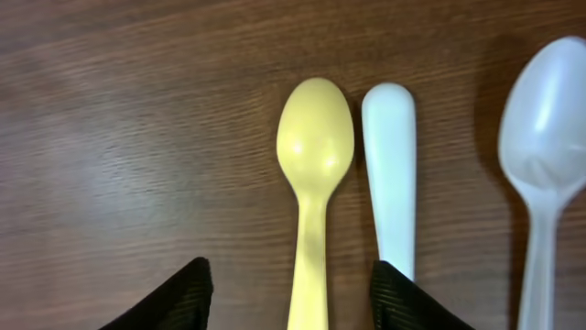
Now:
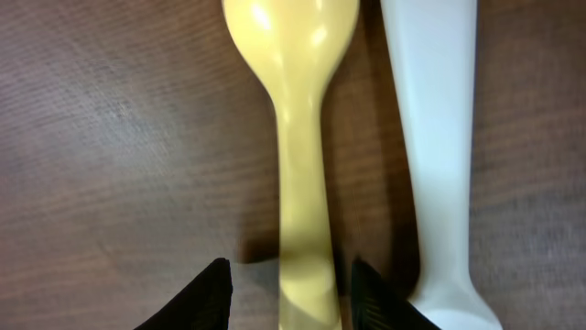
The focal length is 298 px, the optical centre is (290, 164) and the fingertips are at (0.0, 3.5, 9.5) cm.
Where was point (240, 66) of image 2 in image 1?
[278, 172]
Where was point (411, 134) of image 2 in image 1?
[379, 220]
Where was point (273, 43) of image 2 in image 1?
[300, 160]
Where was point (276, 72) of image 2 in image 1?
[300, 177]
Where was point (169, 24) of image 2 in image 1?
[236, 142]
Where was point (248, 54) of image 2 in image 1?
[284, 164]
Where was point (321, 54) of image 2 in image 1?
[331, 171]
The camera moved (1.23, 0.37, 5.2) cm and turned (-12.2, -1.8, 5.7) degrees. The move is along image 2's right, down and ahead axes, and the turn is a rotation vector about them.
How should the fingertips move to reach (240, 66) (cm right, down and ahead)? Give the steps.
Same point in image 1: (278, 172)
Lens distortion: small
Corrected for the turn = (278, 172) rotated by (12.2, 1.8, -5.7) degrees = (285, 109)
Shift in x = 285 − 240 = 45 px
Pixels from centre = 285 − 290 = -5 px
Depth = (focal length × move right − pixels from centre × move ahead) / shift = (298 × 1.23 − (-5) × 5.2) / 45 = (366.54 − (-26)) / 45 = 392.54 / 45 = 8.7 cm
Right of the camera = (x − centre x) × depth / focal length = (240 − 290) × 8.7 / 298 = -1.5 cm
Down from the camera = (y − centre y) × depth / focal length = (66 − 164) × 8.7 / 298 = -2.9 cm
From the fingertips = (right, down, depth) − fingertips = (-1.5, -2.9, 8.7) − (0.0, 3.5, 9.5) = (-1.5, -6.4, -0.8) cm
Between the fingers? no
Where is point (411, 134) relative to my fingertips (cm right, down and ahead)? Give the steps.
Same point in image 1: (379, 220)
Lens distortion: small
Corrected for the turn = (379, 220) rotated by (12.2, 1.8, -5.7) degrees = (390, 147)
Shift in x = 390 − 411 = -21 px
Pixels from centre = 390 − 290 = 100 px
Depth = (focal length × move right − pixels from centre × move ahead) / shift = (298 × 1.23 − 100 × 5.2) / (-21) = (366.54 − 520) / (-21) = -153.46 / (-21) = 7.3 cm
Right of the camera = (x − centre x) × depth / focal length = (411 − 290) × 7.3 / 298 = 3.0 cm
Down from the camera = (y − centre y) × depth / focal length = (134 − 164) × 7.3 / 298 = -0.7 cm
From the fingertips = (right, down, depth) − fingertips = (3.0, -0.7, 7.3) − (0.0, 3.5, 9.5) = (3.0, -4.2, -2.2) cm
Between the fingers? no
